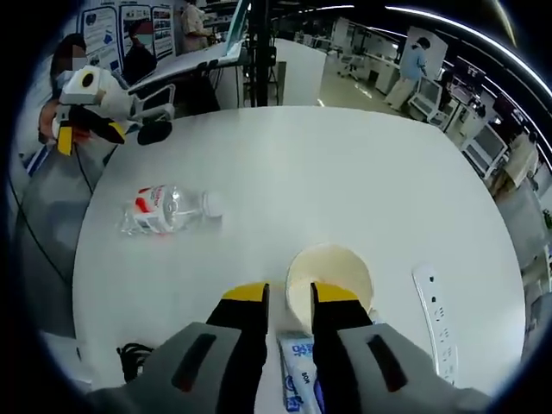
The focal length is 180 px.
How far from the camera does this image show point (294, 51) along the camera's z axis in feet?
4.189

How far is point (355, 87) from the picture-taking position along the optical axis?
9.489 feet

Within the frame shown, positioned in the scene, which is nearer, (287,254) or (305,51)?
(287,254)

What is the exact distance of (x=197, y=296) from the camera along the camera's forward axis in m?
0.167

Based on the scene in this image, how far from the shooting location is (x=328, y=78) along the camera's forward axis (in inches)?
117.84

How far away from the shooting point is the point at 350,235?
0.755 feet

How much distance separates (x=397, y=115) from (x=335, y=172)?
3.037 m

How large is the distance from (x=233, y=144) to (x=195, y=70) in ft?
0.609

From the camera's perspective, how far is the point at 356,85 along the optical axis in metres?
2.988

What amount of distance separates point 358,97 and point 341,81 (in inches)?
32.84

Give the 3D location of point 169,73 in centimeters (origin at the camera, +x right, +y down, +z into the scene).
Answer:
(-24.2, -26.3, 24.8)

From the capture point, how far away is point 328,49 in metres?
3.322

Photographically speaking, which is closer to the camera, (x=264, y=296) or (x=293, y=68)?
(x=264, y=296)

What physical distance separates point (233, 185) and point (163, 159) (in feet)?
0.561

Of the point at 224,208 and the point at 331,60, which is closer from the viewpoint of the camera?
the point at 224,208

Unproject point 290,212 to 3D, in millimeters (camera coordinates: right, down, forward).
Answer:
(5, 16, 244)

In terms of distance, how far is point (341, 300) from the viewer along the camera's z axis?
0.283ft
